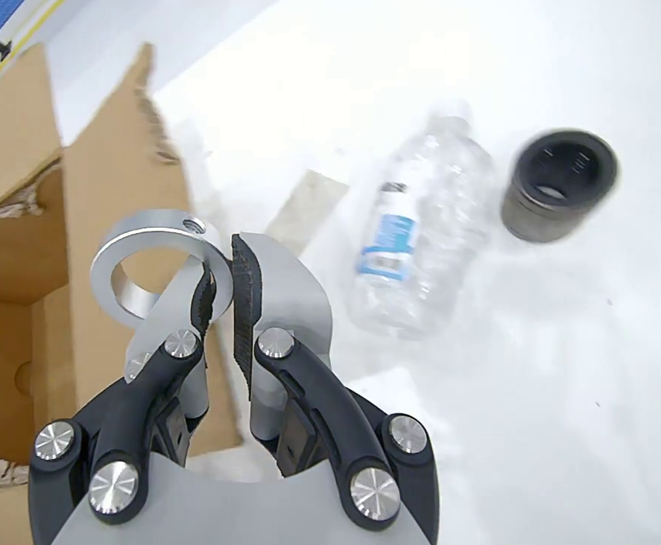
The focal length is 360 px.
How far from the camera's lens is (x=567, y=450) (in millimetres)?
255

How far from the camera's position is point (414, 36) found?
343mm

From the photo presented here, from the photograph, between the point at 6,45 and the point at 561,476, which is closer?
the point at 561,476

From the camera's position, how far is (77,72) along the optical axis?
5.680ft

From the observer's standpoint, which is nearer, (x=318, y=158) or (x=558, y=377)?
(x=558, y=377)

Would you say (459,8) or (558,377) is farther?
(459,8)

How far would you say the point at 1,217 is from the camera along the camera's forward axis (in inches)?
10.43

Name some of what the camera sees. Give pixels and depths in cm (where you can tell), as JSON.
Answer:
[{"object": "black cylinder", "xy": [560, 185], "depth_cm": 24.5}, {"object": "clear plastic bottle", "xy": [422, 224]}, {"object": "silver metal ring", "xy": [150, 267]}, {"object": "beige strip", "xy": [311, 204], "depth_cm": 34.5}]

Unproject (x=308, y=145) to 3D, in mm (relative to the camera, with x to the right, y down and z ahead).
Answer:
(-24, -129, 358)

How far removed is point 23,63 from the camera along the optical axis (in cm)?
24.7

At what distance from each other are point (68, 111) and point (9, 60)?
3.545 ft

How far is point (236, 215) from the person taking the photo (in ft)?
1.21

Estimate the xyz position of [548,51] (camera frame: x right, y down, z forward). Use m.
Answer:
(0.183, -0.184, 0.306)

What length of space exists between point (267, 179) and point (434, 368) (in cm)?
23.4

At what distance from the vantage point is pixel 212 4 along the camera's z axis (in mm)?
1474

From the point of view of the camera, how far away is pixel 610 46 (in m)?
0.29

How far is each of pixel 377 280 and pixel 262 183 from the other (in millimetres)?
180

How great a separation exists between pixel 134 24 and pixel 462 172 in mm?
2172
